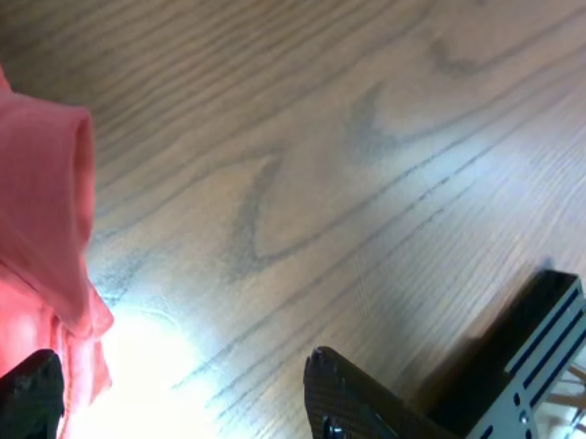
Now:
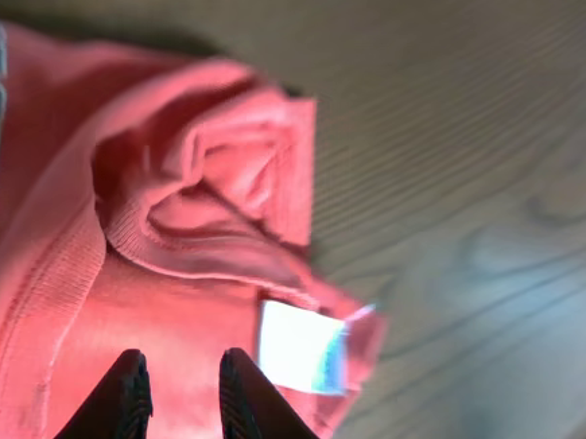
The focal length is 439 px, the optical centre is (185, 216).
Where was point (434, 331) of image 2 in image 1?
[335, 217]
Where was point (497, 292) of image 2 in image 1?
[405, 161]
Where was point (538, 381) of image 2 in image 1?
[455, 253]
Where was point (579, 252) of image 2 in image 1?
[492, 103]
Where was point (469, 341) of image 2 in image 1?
[377, 221]
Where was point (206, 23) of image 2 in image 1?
out of view
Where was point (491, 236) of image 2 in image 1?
[392, 94]
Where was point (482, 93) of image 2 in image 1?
out of view
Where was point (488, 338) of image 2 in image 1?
[399, 215]
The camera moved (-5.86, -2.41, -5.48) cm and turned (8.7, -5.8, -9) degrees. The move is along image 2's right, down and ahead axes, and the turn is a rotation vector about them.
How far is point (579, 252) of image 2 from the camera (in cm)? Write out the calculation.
Same point in image 1: (492, 103)
Lens distortion: too large to triangulate
Estimated depth ≈ 31.9 cm
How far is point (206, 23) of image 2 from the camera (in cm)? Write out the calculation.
Same point in image 1: out of view, so can't triangulate
Estimated depth ≈ 21.7 cm
